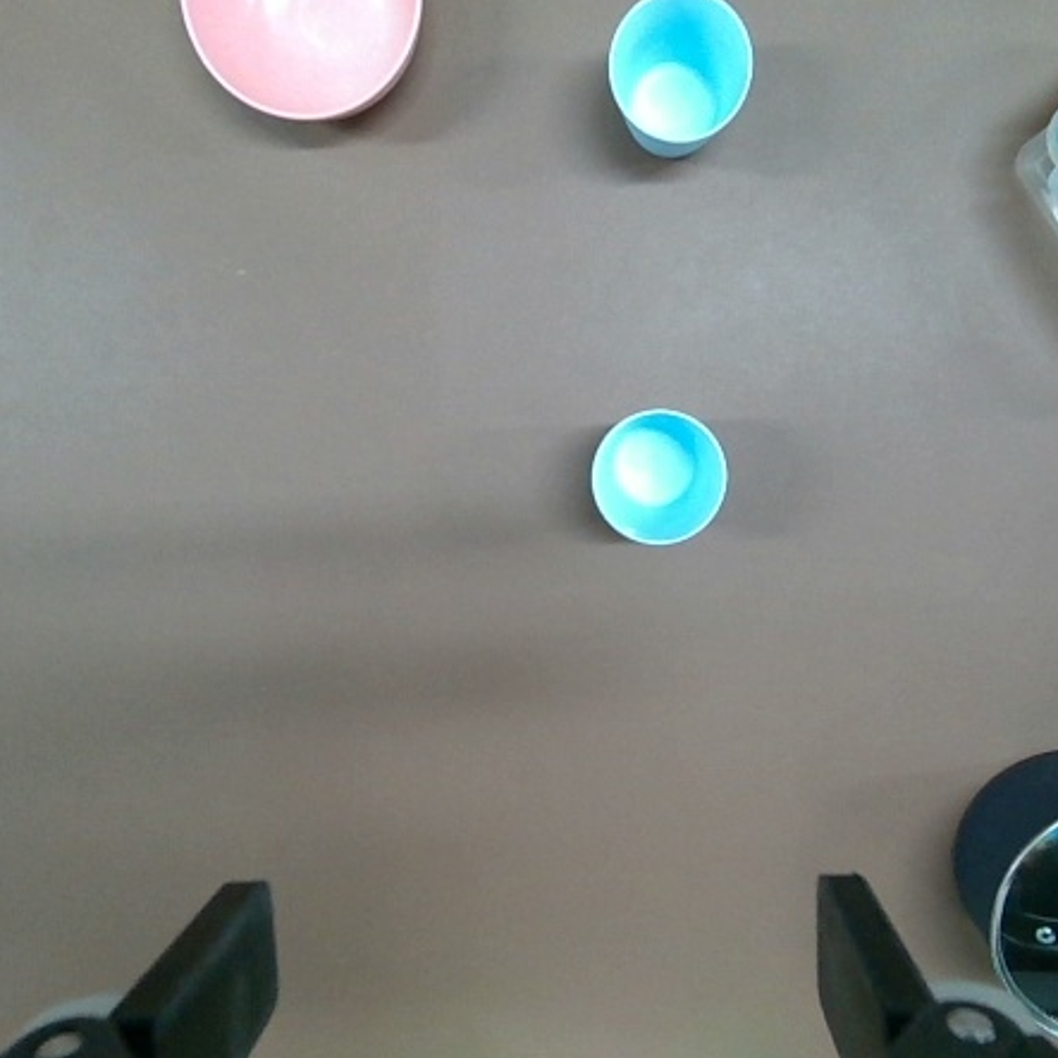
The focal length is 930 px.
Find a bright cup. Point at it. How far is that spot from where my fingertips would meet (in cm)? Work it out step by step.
Where the fingertips would meet: at (549, 889), depth: about 16.4 cm
Bright cup: at (681, 48), depth: about 54.5 cm
Forward = object depth - fingertip depth = 54.5 - 16.4 = 38.1 cm
Right of the fingertips: about 5.3 cm
Down from the fingertips: about -35.9 cm
Distance = sqrt(forward^2 + right^2 + down^2) = sqrt(38.1^2 + 5.3^2 + (-35.9)^2) = 52.6 cm
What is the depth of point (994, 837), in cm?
60.1
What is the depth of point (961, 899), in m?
0.654
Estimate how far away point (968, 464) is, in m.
0.604
